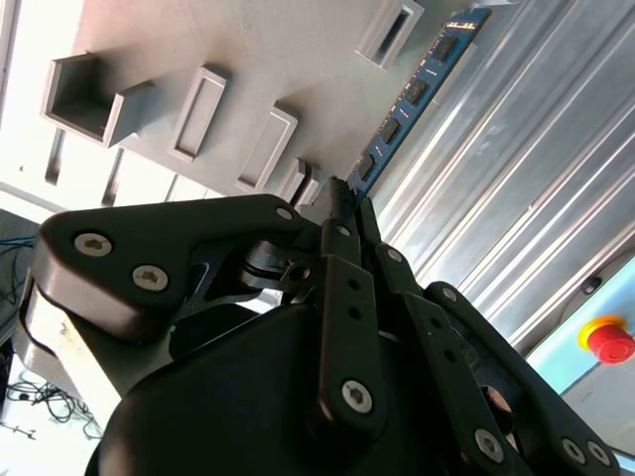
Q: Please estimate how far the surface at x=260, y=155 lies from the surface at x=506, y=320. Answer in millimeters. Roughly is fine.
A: It comes to 256mm.
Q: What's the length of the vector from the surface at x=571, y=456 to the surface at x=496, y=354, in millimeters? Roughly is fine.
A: My estimate is 28mm.
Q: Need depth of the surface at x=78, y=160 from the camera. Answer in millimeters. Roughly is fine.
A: It's 267mm away.
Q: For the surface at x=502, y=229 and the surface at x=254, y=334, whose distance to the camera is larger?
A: The more distant is the surface at x=502, y=229.
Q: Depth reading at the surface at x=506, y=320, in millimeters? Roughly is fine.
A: Its depth is about 343mm.
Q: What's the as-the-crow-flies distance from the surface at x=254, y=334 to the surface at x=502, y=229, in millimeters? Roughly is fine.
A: They're about 270mm apart.
